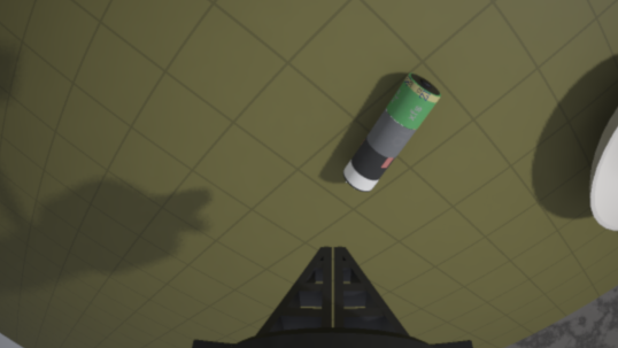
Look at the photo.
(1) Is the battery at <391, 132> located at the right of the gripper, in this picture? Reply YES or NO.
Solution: YES
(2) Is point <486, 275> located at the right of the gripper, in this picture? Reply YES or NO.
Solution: YES
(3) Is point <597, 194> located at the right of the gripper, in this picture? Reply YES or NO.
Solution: YES
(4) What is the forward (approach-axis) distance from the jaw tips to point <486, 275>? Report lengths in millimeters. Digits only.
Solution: 69
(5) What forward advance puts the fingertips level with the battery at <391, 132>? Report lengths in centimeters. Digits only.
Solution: 5.5
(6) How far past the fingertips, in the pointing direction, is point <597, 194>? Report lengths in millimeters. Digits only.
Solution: 53
